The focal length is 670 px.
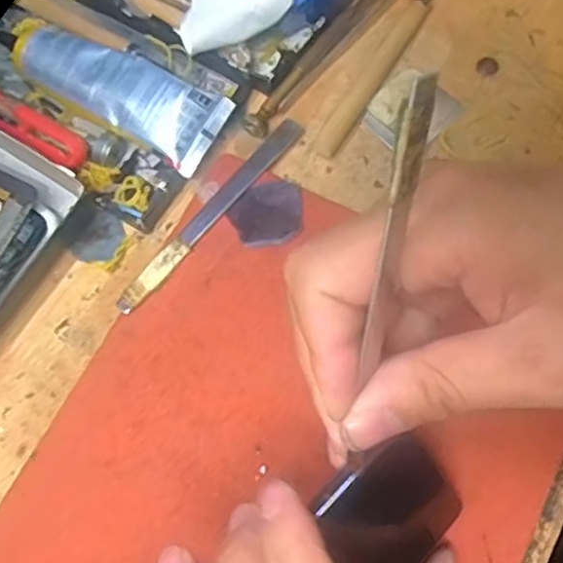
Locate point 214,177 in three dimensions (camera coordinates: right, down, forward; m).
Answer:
(-0.034, -0.052, 0.338)

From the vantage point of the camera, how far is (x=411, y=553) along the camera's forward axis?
0.275 m

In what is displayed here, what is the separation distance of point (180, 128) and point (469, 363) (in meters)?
0.199

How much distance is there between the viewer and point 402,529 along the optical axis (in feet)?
0.915

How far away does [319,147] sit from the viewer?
34.2 cm

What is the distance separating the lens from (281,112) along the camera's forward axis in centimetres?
34.6

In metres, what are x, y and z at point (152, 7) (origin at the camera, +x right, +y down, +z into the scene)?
(-0.071, -0.150, 0.364)

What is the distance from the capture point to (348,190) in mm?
337

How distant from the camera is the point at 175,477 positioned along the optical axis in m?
0.294

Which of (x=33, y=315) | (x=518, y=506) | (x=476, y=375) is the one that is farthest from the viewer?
(x=33, y=315)

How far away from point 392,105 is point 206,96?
96 millimetres

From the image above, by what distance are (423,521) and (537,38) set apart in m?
0.252

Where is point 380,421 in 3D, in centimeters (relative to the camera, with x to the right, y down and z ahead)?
(2.9, 4.0, 19.5)

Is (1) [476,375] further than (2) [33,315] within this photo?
No

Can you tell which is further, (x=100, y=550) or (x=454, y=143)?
(x=454, y=143)

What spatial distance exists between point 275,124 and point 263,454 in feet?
0.546

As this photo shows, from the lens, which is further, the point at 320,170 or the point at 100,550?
the point at 320,170

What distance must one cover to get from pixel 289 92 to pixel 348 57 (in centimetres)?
4.1

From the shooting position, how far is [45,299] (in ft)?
1.083

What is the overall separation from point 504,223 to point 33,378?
236 millimetres

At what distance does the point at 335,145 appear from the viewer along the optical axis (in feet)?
1.129

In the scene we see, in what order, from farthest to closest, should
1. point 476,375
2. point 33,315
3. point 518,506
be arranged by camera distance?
point 33,315
point 518,506
point 476,375

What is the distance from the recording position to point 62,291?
1.083 ft
